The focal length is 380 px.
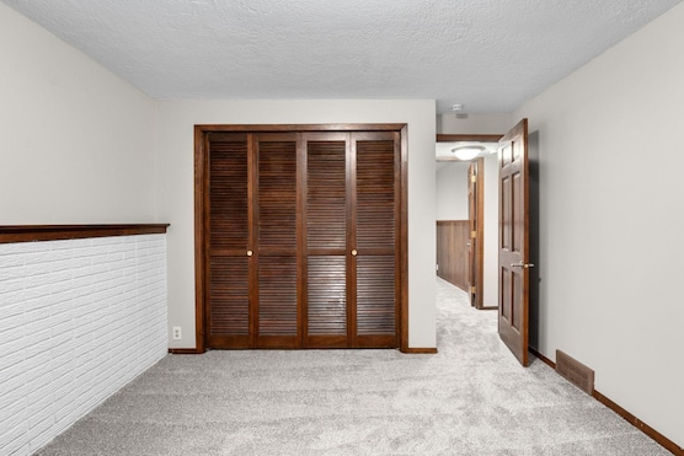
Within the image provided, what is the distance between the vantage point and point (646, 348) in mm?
2133

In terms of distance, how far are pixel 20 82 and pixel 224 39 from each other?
1085mm

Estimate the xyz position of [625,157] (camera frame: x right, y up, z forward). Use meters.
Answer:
(1.72, 0.43, 2.30)

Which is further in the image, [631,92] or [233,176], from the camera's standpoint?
[233,176]

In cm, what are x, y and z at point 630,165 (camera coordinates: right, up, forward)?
(172, 37, 226)

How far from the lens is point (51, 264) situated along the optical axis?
216cm

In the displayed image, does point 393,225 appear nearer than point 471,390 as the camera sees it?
No

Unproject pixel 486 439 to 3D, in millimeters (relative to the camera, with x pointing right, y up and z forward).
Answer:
(787, -1151, 2079)

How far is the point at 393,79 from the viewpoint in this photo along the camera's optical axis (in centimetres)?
291

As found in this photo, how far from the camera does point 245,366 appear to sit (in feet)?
10.3

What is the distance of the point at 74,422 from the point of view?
2.31 meters

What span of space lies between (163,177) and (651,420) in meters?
3.88

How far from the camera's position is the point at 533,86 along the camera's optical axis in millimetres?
3104

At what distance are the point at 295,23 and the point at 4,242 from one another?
182cm

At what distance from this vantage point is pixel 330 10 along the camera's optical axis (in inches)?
76.8

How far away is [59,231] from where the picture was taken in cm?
220

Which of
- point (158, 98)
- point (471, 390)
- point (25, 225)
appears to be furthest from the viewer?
point (158, 98)

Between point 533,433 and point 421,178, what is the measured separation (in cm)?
208

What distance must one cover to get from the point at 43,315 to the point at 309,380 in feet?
5.59

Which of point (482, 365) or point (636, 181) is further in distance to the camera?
point (482, 365)

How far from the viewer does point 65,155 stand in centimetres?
238

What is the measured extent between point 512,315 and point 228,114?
3110 millimetres

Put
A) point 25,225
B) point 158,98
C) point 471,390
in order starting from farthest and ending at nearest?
point 158,98 > point 471,390 > point 25,225
